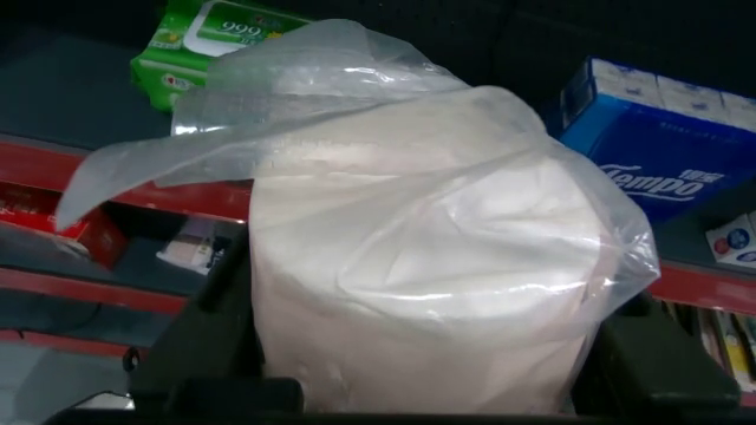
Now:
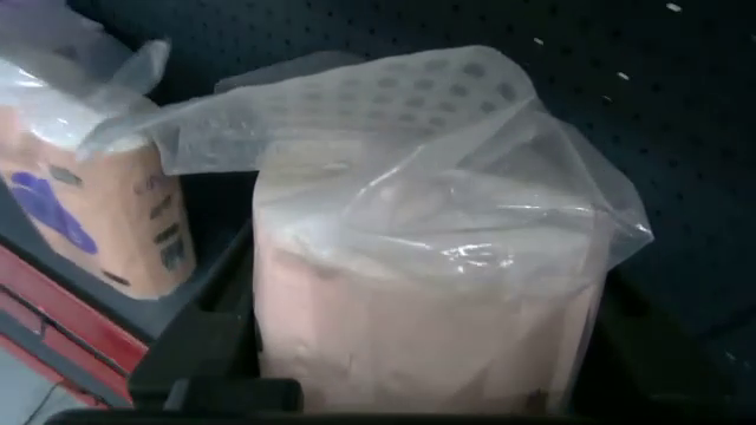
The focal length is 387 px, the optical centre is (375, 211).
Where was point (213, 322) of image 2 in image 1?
on the gripper
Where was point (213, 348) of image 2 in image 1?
on the gripper
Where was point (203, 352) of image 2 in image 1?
on the gripper
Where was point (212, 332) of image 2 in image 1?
on the gripper
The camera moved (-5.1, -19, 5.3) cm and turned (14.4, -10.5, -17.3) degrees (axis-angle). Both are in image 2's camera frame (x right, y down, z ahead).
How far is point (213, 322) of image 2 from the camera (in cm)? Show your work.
In image 1: it moves with the camera, so can't triangulate
Depth ≈ 8.2 cm
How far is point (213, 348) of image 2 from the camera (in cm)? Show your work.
In image 1: it moves with the camera, so can't triangulate
Depth ≈ 7.7 cm
